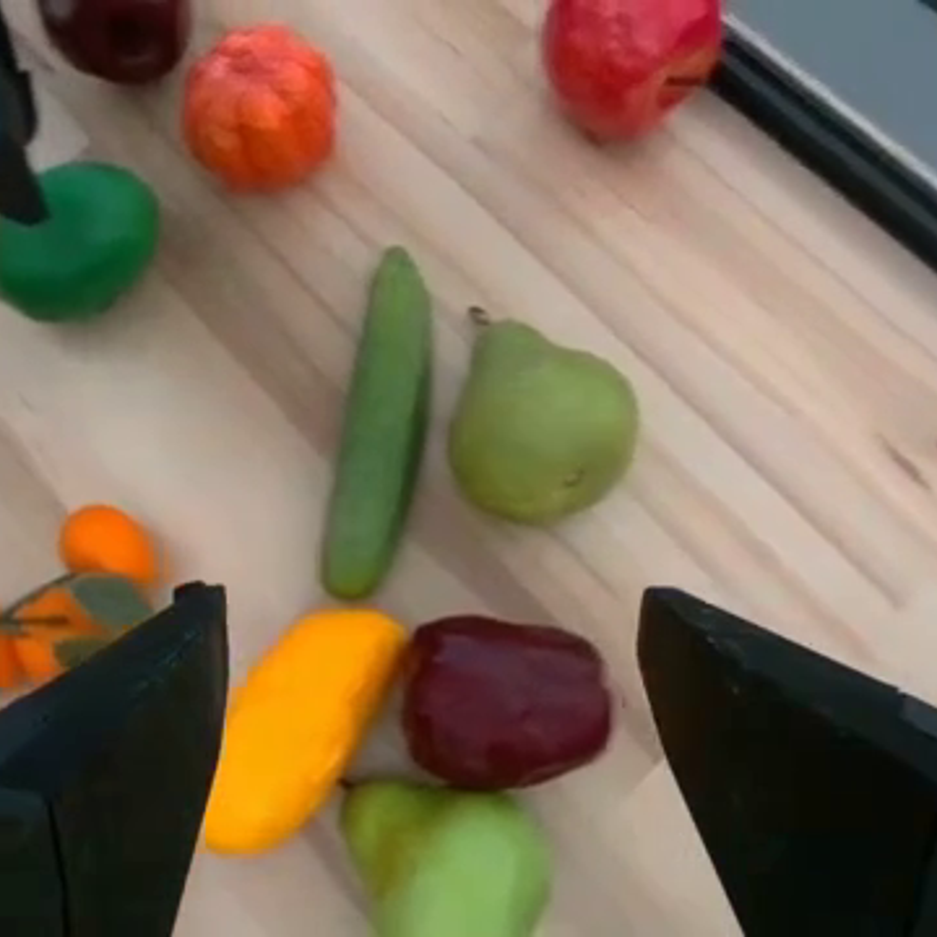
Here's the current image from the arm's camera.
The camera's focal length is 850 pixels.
Operator: Of the cucumber at (386, 412) and the dark red apple at (508, 714), which lies nearer to the camera?
Robot: The dark red apple.
Operator: What gripper opening do I need for the dark red apple at (508, 714)?
Robot: 7.9 cm.
Operator: How about the pear at (542, 433), does it exceed 10 cm across? Yes or no?
Robot: No.
Operator: Give me a length estimate for the cucumber at (386, 412).
Robot: 15.8 cm.
Operator: Would the cucumber at (386, 412) make it through a 6 cm-wide passage? Yes or no?
Robot: Yes.
